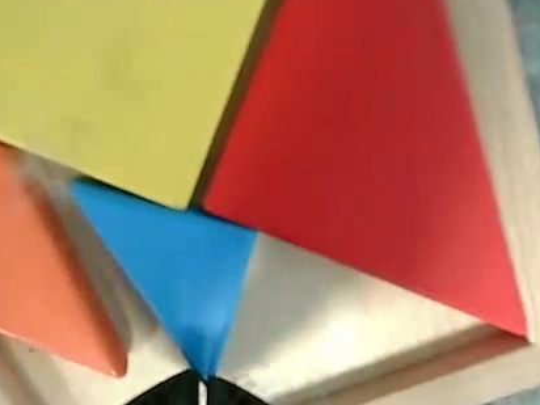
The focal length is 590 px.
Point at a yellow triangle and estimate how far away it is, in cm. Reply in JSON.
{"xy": [72, 57], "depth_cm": 9.5}
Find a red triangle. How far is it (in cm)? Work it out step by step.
Pixel: (372, 134)
Endpoints: (360, 269), (453, 38)
Span in pixels = √((453 − 360)² + (269 − 38)²) = 249 px
True span ≈ 4.1 cm
Depth = focal length × true span / span in pixels = 590 × 4.1 / 249 = 9.7 cm
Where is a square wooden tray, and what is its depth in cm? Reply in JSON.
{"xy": [513, 186], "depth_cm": 10.5}
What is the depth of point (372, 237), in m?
0.107
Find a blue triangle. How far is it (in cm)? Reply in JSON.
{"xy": [182, 261], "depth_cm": 10.6}
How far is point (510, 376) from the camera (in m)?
0.118
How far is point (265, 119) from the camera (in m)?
0.099
